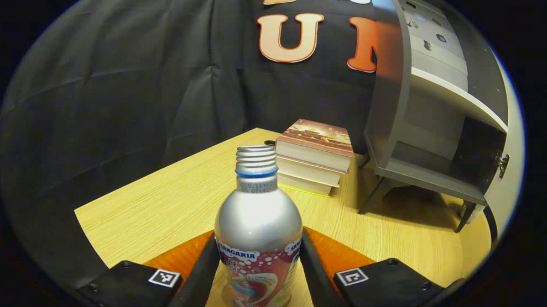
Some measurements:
<question>Quick one: depth of the bottle seen at (259, 228) (centimeters)?</question>
<answer>It's about 9.8 centimetres away.</answer>
<question>How far is point (285, 19) from where the picture was taken (centimeters)?</question>
<answer>The camera is 57.6 centimetres from point (285, 19).</answer>
<question>How far away from the viewer does point (298, 131) sit (centimeters)?</question>
<answer>The depth is 45.0 centimetres.</answer>
<question>Looking at this photo, what's the depth of point (124, 203) (centimeters)?</question>
<answer>Point (124, 203) sits about 27.1 centimetres away.</answer>
<question>What's the straight distance from the bottle seen at (259, 228) over to point (285, 19) (centimeters)?</question>
<answer>approx 88.8 centimetres</answer>
<question>Depth reading at point (302, 137) (centimeters)?</question>
<answer>Somewhere near 41.2 centimetres.</answer>
<question>Point (324, 77) is how far from the camera (centimeters)?</question>
<answer>63.6 centimetres or so.</answer>
<question>Does point (245, 245) lie beyond 8 centimetres of the camera?</question>
<answer>yes</answer>
